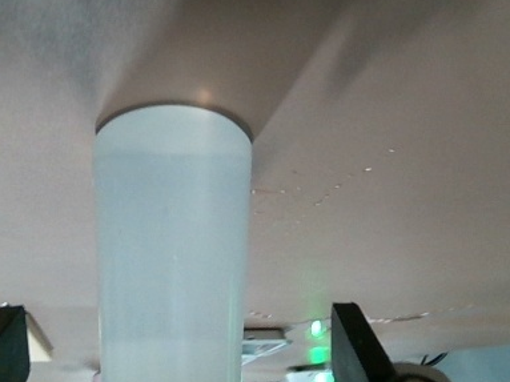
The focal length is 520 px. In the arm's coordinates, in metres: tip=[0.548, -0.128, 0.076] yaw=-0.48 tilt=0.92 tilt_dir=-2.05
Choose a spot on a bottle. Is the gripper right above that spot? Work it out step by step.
Bottle: pixel (172, 254)
Where the gripper would land: (184, 96)
Offset right in the picture ≈ -0.005 m
Offset up in the picture ≈ -0.017 m
Picture right, in the arm's axes = (cos(yaw), sin(yaw)) = (cos(-0.48), sin(-0.48)) = (0.887, -0.462)
Picture up, in the arm's axes = (-sin(yaw), cos(yaw)) = (0.462, 0.887)
Move = offset right * picture right + offset up * picture up = -0.005 * (0.887, -0.462) + (-0.017) * (0.462, 0.887) = (-0.012, -0.013) m
New position = tip + move = (0.548, -0.128) + (-0.012, -0.013) = (0.536, -0.141) m
Length of the move = sqrt((-0.012)^2 + (-0.013)^2) = 0.018 m
Lined up (within 0.02 m)? 0.018 < 0.02, so yes
